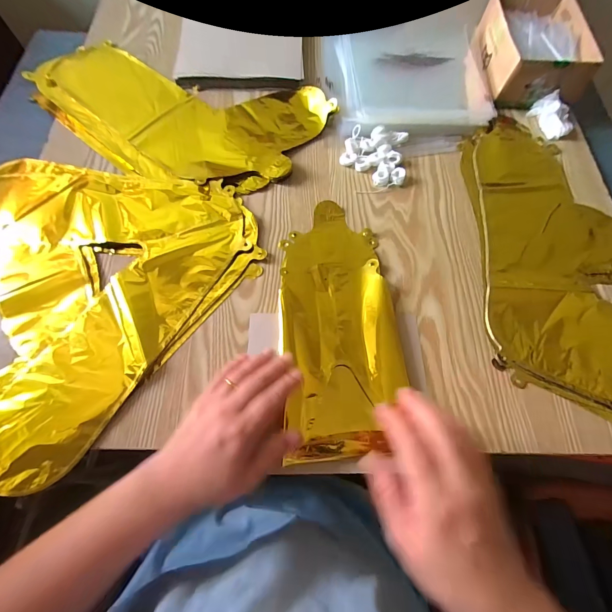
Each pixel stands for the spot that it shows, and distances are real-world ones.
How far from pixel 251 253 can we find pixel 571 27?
635 mm

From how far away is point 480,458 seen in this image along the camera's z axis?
0.23 m

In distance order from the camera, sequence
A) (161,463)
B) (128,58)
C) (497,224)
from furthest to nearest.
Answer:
(128,58), (497,224), (161,463)

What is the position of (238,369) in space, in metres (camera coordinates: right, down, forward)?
(-0.066, 0.062, 0.307)

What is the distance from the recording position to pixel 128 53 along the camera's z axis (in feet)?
1.75

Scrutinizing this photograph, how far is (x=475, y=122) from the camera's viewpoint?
485mm

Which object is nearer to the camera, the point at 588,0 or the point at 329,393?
the point at 329,393

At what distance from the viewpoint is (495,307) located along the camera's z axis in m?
0.37

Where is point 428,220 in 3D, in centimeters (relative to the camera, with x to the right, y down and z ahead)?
(16.5, -11.6, 42.3)

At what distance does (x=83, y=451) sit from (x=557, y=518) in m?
0.80

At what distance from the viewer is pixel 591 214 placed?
43.0 centimetres

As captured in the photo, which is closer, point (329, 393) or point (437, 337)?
point (329, 393)

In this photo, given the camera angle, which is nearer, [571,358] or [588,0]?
[571,358]

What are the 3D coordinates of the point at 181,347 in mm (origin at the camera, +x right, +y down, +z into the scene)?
(-137, 46, 347)

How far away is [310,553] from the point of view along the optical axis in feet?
0.97

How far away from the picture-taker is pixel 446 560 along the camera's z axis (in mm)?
191

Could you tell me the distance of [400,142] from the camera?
1.530ft

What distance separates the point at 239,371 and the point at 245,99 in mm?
442

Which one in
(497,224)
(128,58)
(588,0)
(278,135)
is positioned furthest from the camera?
(588,0)

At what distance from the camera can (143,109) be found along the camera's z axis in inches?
18.98

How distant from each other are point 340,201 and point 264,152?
0.13 meters

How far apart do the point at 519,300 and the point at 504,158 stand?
9.01 inches

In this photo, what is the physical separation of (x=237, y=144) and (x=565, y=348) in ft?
1.62
